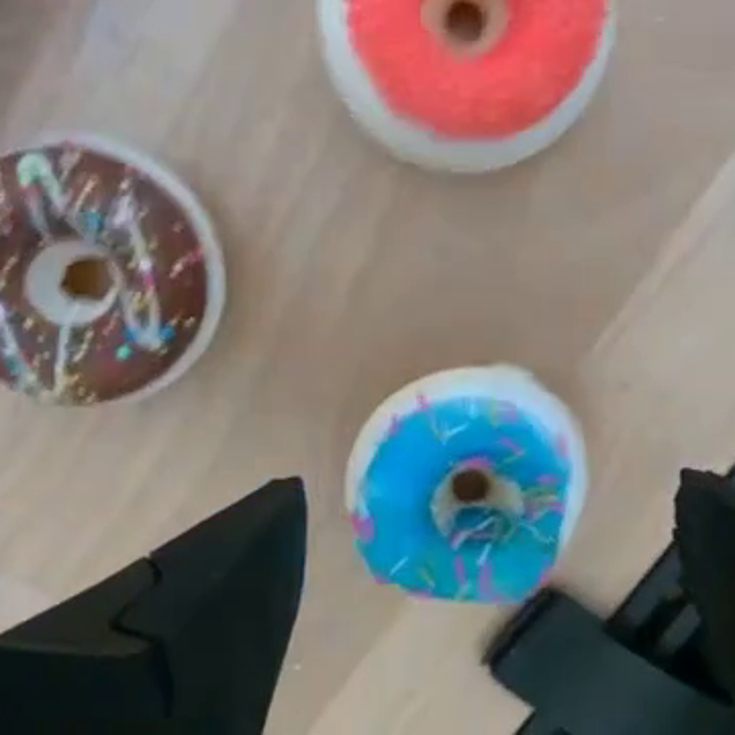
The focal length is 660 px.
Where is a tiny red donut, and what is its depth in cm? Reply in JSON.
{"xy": [474, 94], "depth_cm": 11.1}
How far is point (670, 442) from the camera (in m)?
0.152
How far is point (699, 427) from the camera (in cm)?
15.2
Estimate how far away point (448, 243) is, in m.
0.137
